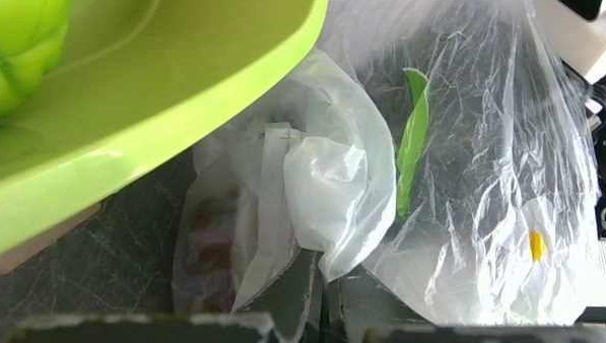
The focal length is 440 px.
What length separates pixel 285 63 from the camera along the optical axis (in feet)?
0.406

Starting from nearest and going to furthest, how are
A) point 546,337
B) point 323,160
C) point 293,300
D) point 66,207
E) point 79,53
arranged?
point 546,337, point 66,207, point 293,300, point 323,160, point 79,53

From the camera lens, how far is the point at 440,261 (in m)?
0.145

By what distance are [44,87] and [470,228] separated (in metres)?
0.137

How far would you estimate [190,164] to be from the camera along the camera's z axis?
202 millimetres

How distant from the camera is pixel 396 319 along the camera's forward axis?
0.075 metres

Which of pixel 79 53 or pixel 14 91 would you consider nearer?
pixel 14 91

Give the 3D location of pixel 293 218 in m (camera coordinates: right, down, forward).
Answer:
(-0.002, 0.013, 0.119)

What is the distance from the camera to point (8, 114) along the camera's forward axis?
0.095m

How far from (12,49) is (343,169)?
0.079 meters

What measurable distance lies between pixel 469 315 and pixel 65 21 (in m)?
0.139

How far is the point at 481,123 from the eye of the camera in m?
0.162

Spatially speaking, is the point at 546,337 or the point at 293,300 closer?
the point at 546,337

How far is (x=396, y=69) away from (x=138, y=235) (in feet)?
0.392

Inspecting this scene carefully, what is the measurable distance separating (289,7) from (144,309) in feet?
0.404

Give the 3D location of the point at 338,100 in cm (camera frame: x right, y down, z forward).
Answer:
(1.1, -2.2, 13.7)

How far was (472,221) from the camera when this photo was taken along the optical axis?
0.148 metres

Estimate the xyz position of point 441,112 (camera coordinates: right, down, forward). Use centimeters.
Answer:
(5.3, -2.3, 16.5)

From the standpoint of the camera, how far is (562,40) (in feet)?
0.567

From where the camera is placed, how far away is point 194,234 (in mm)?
187

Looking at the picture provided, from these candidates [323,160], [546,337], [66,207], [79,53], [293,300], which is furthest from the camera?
[79,53]

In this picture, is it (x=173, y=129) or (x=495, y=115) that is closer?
(x=173, y=129)

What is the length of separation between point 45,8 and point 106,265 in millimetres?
100
